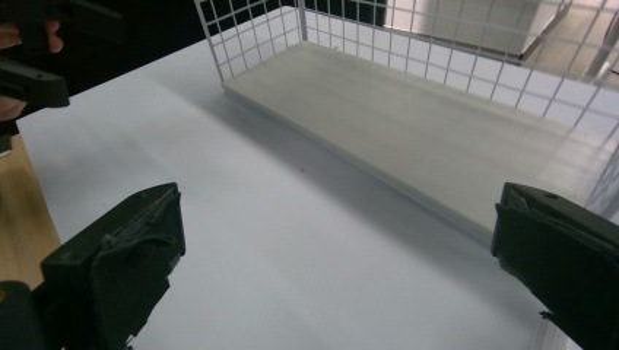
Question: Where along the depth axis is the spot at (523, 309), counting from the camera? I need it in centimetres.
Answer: approx. 20.0 centimetres

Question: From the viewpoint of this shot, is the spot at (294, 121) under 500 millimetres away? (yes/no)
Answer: yes

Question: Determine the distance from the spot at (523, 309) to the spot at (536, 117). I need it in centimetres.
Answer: approx. 19.2 centimetres

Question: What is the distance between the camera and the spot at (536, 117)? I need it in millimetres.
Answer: approx. 302 millimetres

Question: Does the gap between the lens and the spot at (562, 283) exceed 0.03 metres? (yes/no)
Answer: yes

